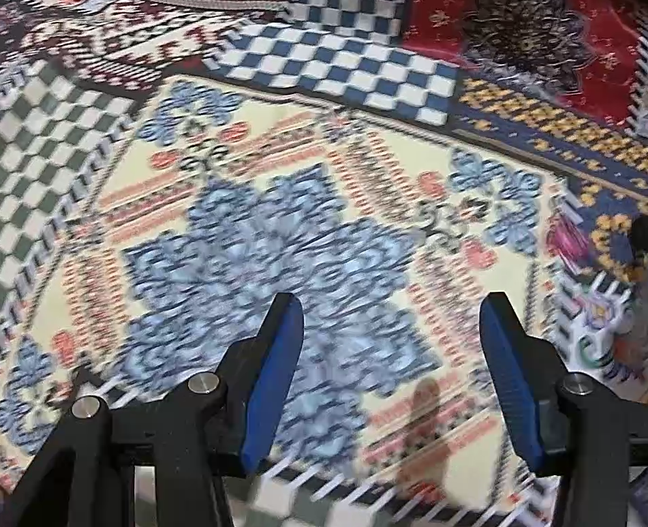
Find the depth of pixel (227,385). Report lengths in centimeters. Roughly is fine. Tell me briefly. Relative to the camera, pixel (227,385) sits at a depth of 9 centimeters.
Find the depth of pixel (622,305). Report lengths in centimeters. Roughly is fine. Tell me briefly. Relative to the camera, pixel (622,305) sits at a depth of 16 centimeters.
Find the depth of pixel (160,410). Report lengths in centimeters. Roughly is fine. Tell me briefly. Relative to the camera, pixel (160,410) sits at a depth of 8 centimeters.
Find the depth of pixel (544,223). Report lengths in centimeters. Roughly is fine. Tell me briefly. Relative to the camera, pixel (544,223) sits at a depth of 18 centimeters.
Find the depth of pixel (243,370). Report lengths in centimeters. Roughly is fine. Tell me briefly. Relative to the camera, pixel (243,370) sits at a depth of 9 centimeters.
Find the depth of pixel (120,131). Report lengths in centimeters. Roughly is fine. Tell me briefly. Relative to the camera, pixel (120,131) sits at a depth of 21 centimeters.
